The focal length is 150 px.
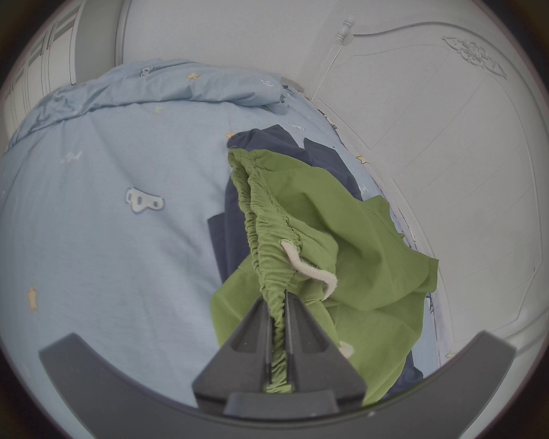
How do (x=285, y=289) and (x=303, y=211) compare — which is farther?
(x=303, y=211)

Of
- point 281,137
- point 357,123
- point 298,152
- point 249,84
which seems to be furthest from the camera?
point 357,123

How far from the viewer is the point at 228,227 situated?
15.9cm

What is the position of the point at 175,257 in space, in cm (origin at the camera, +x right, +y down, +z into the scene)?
(-9.8, 3.8, 12.9)

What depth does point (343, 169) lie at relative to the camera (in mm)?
314

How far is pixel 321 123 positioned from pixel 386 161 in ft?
0.868

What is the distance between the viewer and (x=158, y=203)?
148 mm

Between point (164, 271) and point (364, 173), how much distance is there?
1.621 ft

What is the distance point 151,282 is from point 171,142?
0.217 meters

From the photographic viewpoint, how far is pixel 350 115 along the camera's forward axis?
481 mm

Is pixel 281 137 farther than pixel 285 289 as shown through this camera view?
Yes

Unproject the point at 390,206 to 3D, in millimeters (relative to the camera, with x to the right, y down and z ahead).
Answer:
(326, -36, 345)

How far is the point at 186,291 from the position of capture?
0.387ft

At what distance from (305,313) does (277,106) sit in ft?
1.677

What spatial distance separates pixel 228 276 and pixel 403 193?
0.474 m

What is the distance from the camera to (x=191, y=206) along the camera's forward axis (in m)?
0.162

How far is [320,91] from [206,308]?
980 mm

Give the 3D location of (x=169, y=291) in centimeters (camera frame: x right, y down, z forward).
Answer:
(-9.7, 6.6, 11.2)

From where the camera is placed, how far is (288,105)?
0.474 metres

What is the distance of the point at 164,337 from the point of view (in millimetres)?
89

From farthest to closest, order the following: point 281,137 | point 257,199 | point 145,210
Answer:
point 281,137
point 145,210
point 257,199

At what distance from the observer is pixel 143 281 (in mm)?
106
